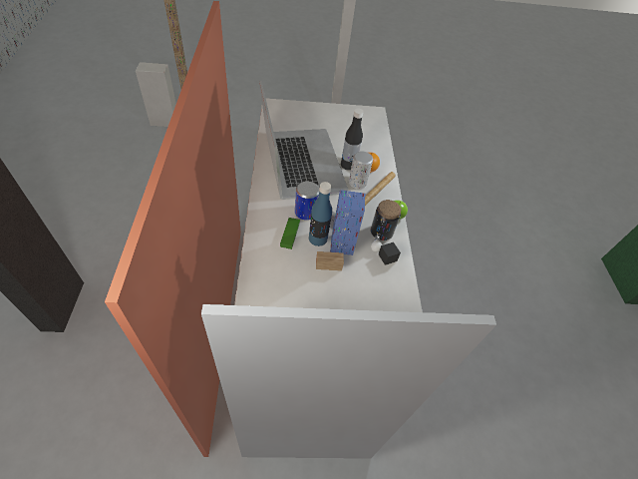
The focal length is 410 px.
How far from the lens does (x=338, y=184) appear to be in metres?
1.43

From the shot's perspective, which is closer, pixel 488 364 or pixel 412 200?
pixel 488 364

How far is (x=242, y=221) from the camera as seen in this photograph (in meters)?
2.50

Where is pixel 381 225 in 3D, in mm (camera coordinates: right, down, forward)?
(190, -44, 1248)

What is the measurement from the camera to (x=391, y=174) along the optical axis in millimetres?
1468

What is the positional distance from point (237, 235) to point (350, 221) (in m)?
1.28

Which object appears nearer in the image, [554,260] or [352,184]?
[352,184]

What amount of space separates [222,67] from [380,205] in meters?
0.86

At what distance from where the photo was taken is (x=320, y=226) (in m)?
1.19

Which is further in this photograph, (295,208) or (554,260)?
(554,260)

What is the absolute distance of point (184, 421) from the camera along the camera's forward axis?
4.189 feet

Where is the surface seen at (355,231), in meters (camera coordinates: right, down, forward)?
(0.104, -0.024, 1.167)

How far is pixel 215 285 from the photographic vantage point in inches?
65.55

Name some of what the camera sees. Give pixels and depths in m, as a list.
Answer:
- can [305, 199]: 1.249 m
- block [329, 260]: 1.186 m
- laptop [302, 158]: 1.497 m

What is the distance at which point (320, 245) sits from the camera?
1.27 metres

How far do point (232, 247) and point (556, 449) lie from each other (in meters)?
1.78

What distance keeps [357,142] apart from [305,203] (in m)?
0.31

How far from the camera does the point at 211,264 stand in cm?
155.4
